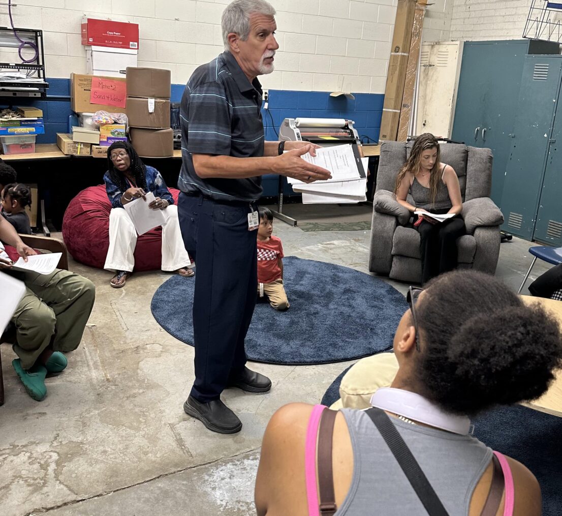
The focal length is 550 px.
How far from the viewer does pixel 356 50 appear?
248 inches

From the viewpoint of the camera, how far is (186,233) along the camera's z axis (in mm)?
2162

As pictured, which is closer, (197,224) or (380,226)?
(197,224)

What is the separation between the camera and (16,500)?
1.83 m

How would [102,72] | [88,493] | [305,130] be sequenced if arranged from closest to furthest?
[88,493], [102,72], [305,130]

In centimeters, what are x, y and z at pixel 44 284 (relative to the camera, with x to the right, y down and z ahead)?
(-106, 12, 249)

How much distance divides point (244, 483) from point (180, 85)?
4322 mm

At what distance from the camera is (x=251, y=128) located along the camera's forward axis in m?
2.02

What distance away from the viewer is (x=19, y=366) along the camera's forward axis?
247cm

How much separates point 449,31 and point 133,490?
262 inches

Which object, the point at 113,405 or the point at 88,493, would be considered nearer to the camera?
the point at 88,493

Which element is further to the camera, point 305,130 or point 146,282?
point 305,130

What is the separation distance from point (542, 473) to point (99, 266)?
120 inches

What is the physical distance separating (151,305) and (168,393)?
3.37 ft

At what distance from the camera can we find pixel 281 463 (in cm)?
87

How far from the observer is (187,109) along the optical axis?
2012 mm

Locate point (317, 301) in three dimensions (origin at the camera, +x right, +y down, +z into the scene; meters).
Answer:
(0.24, 0.29, 3.66)

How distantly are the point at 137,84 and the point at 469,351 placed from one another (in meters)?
4.27

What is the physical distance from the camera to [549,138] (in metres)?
5.20

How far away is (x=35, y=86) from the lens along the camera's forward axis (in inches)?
175

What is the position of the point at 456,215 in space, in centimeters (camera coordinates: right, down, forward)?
(128, -31, 404)

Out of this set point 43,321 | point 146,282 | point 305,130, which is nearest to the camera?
point 43,321

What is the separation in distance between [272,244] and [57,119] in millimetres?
2639
